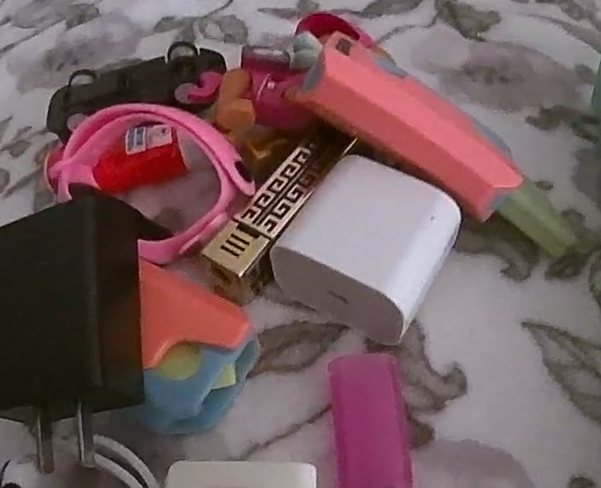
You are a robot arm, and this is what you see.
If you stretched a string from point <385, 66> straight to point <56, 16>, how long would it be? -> About 253 mm apart.
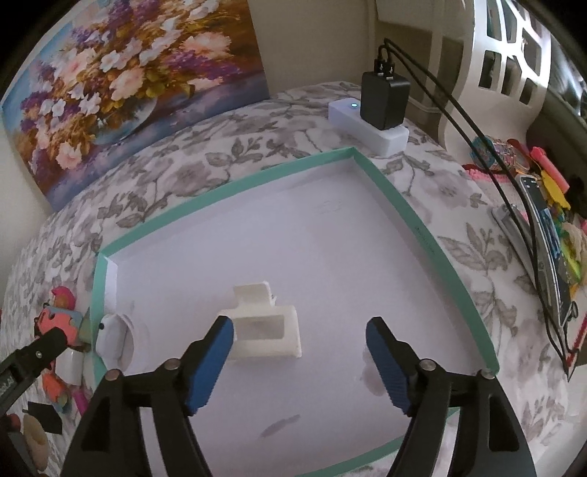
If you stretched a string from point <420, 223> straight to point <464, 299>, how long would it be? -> About 67 mm apart.
